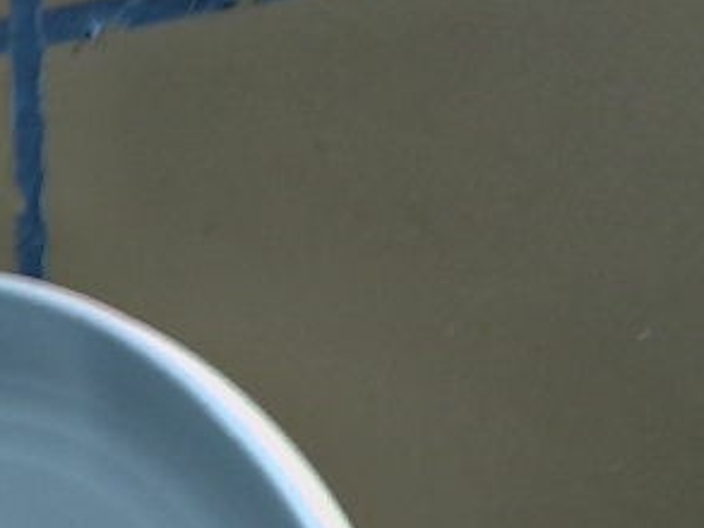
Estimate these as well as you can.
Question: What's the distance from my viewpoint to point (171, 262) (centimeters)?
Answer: It's roughly 26.7 centimeters from the lens.

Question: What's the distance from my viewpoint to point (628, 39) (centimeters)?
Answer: It's roughly 24.7 centimeters from the lens.

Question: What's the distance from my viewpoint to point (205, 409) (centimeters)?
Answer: It's roughly 22.0 centimeters from the lens.

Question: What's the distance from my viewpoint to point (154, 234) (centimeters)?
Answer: It's roughly 26.9 centimeters from the lens.

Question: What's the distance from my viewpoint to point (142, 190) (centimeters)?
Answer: It's roughly 27.2 centimeters from the lens.

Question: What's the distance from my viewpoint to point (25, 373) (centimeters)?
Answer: It's roughly 24.5 centimeters from the lens.

